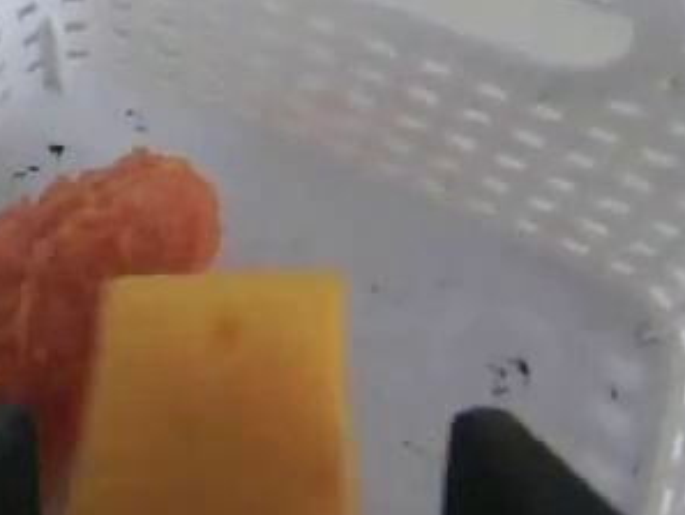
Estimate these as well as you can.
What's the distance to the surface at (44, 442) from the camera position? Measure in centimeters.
15.8 cm.
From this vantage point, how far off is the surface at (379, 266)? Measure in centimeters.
20.3 cm.
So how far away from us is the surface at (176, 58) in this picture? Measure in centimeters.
19.6 cm.
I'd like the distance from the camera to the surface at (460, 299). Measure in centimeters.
20.3 cm.
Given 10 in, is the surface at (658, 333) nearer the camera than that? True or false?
True.
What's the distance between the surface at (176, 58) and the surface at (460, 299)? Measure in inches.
2.6 in.
